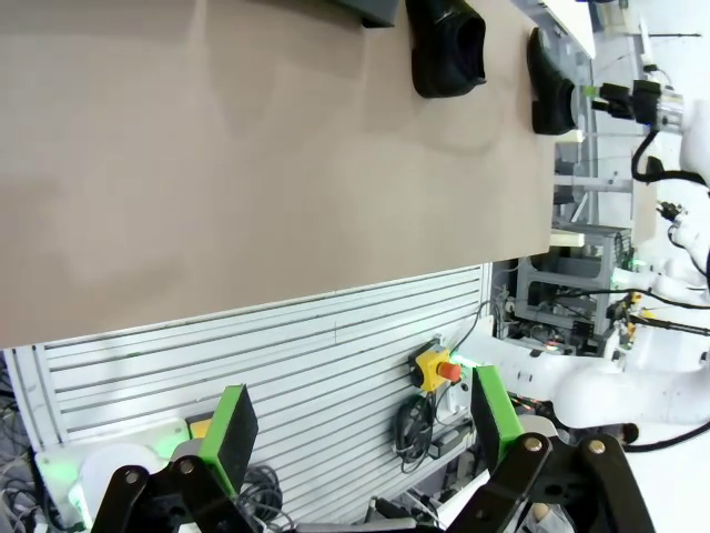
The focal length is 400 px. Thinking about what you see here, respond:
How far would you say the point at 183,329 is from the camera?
0.53 m

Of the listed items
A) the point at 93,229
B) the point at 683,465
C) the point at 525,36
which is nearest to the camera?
the point at 93,229

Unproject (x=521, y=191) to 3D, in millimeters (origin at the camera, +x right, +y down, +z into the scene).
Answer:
(355, -180, 831)

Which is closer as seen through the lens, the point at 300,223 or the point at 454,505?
the point at 300,223

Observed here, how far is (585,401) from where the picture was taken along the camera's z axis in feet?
2.28

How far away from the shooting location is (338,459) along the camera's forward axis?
76.9cm

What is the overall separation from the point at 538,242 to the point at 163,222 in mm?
845

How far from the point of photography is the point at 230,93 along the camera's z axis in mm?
379

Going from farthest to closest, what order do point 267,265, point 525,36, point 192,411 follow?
point 525,36, point 192,411, point 267,265

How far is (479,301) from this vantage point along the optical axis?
102.7 centimetres

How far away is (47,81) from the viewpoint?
0.823ft

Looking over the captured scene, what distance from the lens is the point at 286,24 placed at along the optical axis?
40.4 centimetres

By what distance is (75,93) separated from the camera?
274 mm

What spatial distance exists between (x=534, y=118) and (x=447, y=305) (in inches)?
19.17

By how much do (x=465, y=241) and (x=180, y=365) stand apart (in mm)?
513

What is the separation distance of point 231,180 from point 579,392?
73.2 cm

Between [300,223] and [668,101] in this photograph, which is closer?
[300,223]

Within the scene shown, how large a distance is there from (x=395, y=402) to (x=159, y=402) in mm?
513

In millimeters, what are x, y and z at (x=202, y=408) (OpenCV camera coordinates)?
(-239, 204, 556)

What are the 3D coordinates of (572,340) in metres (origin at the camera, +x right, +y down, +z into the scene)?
(1.483, 0.469, 2.535)

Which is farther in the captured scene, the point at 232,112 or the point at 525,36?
the point at 525,36

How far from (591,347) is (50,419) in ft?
9.45

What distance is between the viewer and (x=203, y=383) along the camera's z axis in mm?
556
